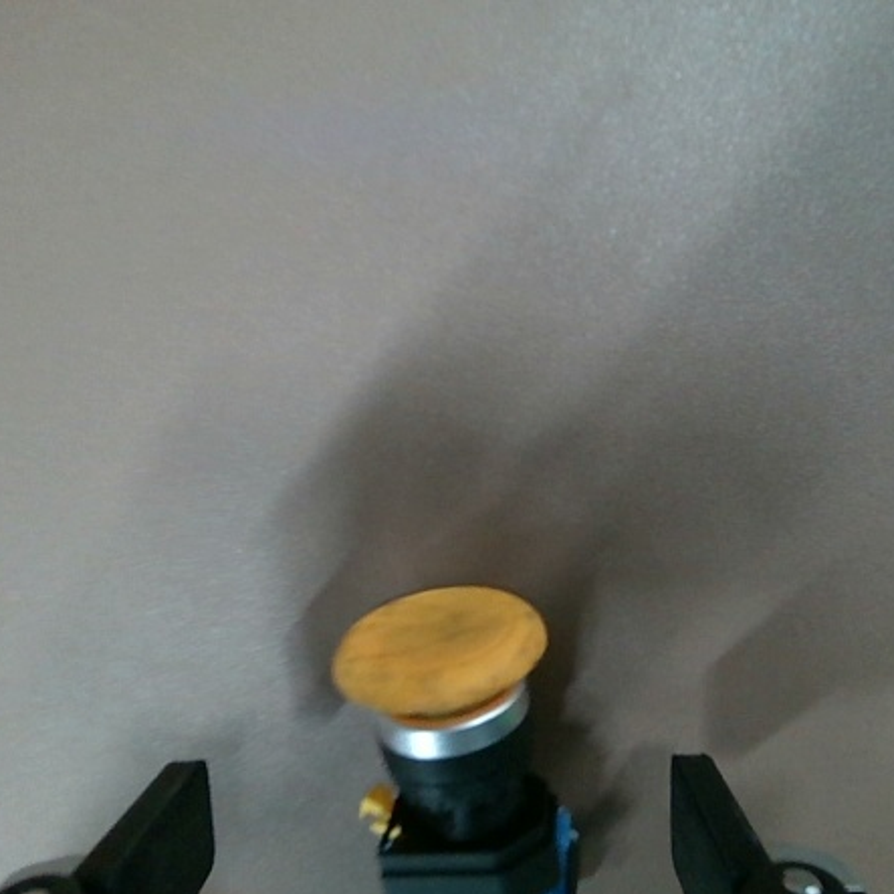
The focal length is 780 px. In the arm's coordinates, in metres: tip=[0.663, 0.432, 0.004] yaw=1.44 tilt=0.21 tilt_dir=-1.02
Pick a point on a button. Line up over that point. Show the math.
Button: at (451, 707)
Spot straight below the gripper: (441, 771)
Offset right in the picture ≈ 0.009 m
Offset up in the picture ≈ 0.031 m
Picture right, in the arm's axes = (cos(yaw), sin(yaw)) = (cos(1.44), sin(1.44)) = (0.130, 0.991)
Picture up, in the arm's axes = (-sin(yaw), cos(yaw)) = (-0.991, 0.130)
Move = offset right × picture right + offset up × picture up = 0.009 × (0.130, 0.991) + 0.031 × (-0.991, 0.130) = (-0.030, 0.013) m
Goal = tip + move = (0.663, 0.432) + (-0.030, 0.013) = (0.633, 0.445) m
Length of the move = √((-0.030)² + 0.013²) = 0.033 m
Lined up already (within 0.02 m)? 0.033 ≥ 0.02, so no
